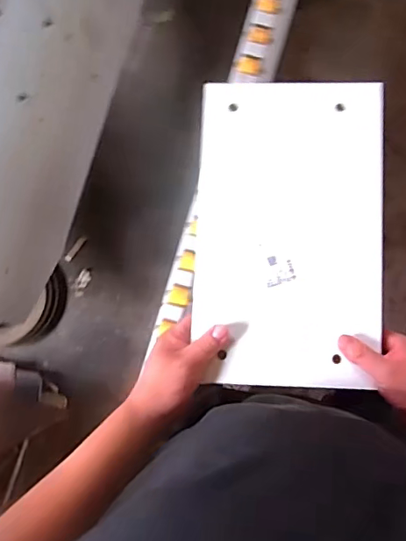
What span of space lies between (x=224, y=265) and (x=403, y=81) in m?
1.448

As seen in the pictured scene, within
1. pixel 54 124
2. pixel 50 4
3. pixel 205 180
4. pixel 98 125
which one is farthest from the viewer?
pixel 98 125

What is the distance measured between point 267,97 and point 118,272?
1.104 metres

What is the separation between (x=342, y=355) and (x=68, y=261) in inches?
48.81

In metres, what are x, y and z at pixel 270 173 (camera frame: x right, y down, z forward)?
(0.086, -0.121, 0.606)

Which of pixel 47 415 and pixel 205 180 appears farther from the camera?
pixel 47 415

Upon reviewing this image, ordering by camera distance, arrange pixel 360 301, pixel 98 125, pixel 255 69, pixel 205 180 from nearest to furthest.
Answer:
1. pixel 360 301
2. pixel 205 180
3. pixel 255 69
4. pixel 98 125

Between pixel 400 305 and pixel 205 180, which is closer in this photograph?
pixel 205 180

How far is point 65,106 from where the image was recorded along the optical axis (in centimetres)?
128.5

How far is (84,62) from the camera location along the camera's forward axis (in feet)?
4.180

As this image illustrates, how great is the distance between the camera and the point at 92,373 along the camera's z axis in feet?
5.358

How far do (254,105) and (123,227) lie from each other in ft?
3.452

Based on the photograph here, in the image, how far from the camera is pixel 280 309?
57.5 cm

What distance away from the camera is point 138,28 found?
1637 millimetres

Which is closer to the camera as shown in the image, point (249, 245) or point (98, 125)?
point (249, 245)

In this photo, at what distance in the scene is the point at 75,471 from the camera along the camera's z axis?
0.522 m

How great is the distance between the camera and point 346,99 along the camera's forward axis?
23.38 inches

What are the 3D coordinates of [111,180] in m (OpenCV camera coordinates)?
(-0.277, -0.284, 1.590)

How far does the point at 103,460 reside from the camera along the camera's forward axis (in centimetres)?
53.0

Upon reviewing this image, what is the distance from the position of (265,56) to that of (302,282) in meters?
0.370

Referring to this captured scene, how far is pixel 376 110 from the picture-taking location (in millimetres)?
583

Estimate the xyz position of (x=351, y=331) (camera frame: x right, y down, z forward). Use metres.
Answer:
(0.171, 0.070, 0.553)

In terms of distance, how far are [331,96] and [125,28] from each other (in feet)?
3.810
